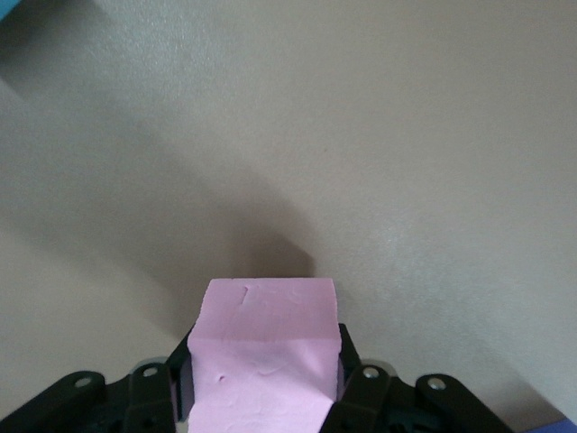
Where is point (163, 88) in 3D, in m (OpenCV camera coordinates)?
(-0.066, -0.068, 0.178)

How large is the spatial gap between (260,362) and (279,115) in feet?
0.39

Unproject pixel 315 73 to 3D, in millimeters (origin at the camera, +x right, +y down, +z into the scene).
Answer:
(12, -76, 180)

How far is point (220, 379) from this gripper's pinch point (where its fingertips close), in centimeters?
3.8

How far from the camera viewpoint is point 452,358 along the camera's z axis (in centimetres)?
21.2

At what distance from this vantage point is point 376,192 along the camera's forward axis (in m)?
0.19

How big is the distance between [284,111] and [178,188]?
0.229 feet

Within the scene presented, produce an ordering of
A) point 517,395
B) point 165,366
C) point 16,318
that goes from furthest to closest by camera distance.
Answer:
point 517,395 > point 16,318 > point 165,366

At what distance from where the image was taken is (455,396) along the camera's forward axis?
101 mm

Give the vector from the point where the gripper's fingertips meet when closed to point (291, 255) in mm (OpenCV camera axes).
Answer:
(10, -42, 33)

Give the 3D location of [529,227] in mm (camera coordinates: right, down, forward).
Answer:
(137, 4, 199)

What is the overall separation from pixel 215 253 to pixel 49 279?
9.5 centimetres

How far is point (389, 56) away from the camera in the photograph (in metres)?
0.18

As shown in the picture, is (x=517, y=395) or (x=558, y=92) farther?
(x=517, y=395)

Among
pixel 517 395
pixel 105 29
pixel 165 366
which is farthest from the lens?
pixel 517 395

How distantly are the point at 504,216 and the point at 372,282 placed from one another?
8.4 cm

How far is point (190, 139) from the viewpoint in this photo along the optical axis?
183 mm

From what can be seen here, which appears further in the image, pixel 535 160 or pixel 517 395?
pixel 517 395

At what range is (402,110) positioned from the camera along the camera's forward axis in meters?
0.18

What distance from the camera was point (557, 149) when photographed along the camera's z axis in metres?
0.19

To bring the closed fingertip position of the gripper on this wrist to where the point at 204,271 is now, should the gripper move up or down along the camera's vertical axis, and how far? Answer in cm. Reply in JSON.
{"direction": "up", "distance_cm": 3.4}

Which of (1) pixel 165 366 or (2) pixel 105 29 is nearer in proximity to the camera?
(1) pixel 165 366

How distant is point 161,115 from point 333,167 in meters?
0.09

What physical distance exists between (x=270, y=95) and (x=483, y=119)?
0.12 meters

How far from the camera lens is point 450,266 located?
202mm

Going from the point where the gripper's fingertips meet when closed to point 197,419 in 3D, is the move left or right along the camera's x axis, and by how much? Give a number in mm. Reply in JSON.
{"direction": "left", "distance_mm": 26}

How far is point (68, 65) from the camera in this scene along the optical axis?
175 millimetres
